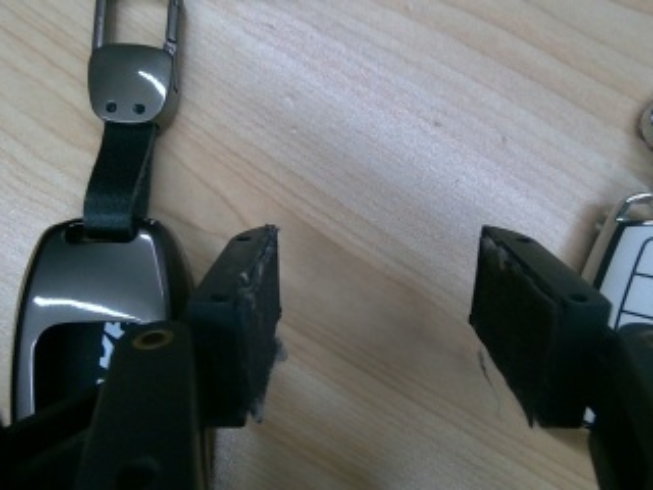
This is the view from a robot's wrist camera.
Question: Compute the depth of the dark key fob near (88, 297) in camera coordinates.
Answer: 9.8 cm

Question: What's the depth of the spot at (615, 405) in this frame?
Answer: 6.1 cm

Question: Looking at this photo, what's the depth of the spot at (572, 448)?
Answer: 12.0 cm

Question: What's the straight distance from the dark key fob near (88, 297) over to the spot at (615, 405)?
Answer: 10.1 cm

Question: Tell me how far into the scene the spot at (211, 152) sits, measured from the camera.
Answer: 12.0 cm

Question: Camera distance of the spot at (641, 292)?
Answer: 10.7 cm

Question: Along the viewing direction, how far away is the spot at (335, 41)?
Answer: 12.4 cm

